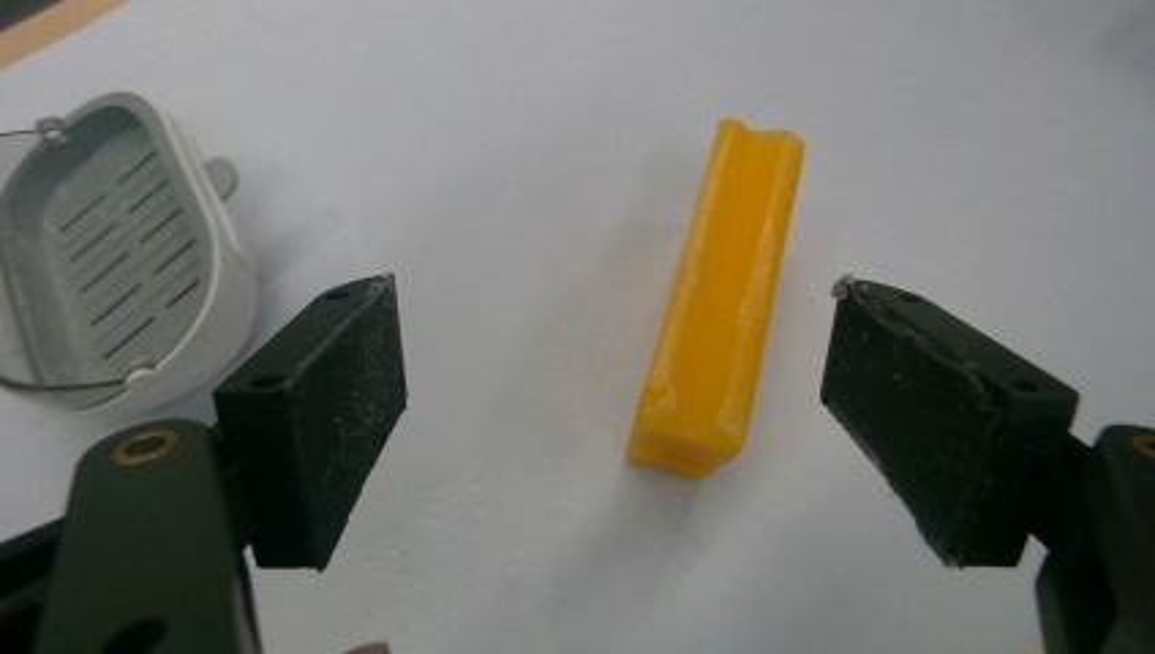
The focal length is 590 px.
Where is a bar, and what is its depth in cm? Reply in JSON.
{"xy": [723, 301], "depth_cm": 16.9}
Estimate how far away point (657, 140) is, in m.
0.275
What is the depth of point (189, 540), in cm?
5.6
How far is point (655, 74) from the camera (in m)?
0.289
